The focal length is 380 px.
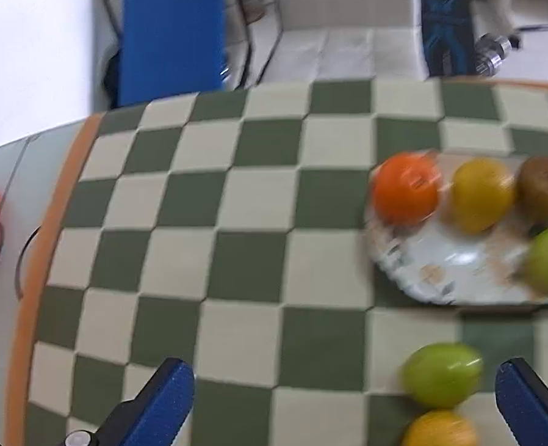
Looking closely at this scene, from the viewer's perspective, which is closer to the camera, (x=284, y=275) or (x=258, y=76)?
(x=284, y=275)

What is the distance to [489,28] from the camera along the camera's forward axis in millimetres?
1501

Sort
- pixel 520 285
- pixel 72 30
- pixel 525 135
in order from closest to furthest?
1. pixel 520 285
2. pixel 525 135
3. pixel 72 30

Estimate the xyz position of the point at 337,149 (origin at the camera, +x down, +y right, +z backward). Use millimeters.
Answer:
(-81, 68, -401)

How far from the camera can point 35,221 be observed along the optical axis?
48.0 cm

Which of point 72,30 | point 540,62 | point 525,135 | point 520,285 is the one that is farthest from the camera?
point 540,62

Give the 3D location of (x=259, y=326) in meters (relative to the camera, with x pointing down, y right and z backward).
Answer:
(0.094, -0.015, -0.333)

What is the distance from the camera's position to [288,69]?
0.929 m

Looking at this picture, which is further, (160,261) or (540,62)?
(540,62)

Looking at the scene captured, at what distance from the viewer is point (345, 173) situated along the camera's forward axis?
38.5cm

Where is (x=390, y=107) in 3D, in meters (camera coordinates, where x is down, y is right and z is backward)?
(-0.140, 0.134, -0.415)

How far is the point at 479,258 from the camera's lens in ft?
0.996

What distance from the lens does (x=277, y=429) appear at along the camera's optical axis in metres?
0.287

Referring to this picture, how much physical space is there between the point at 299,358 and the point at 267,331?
0.128ft

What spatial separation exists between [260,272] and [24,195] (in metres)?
0.445

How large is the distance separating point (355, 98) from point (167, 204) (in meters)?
0.256

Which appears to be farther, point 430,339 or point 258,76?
point 258,76

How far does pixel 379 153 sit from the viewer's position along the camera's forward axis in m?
0.387

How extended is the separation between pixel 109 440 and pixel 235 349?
0.879 feet

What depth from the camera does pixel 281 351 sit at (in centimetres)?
31.8

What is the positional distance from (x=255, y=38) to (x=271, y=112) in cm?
86.3

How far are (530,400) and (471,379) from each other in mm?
196

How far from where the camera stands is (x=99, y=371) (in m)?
0.350
